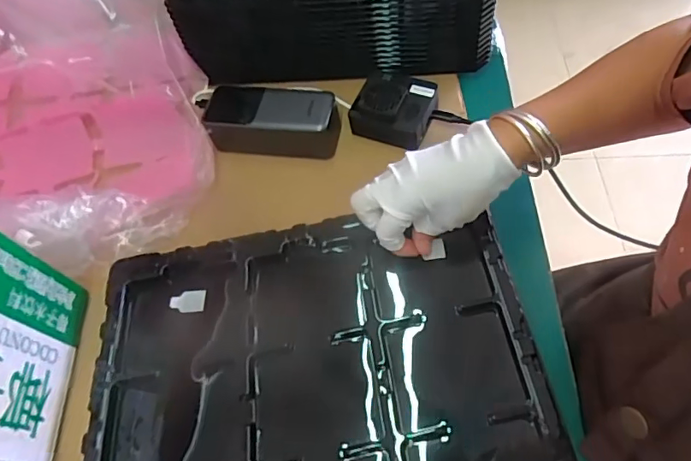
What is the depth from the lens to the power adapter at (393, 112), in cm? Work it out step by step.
Edge pixels: (356, 97), (431, 120)
True span across the view ≈ 8.1 cm
Span in the image = √((431 - 356)² + (120 - 97)²) = 78 px
Focal length ≈ 500 px
Depth = focal length × true span / span in the image = 500 × 8.1 / 78 = 51.9 cm
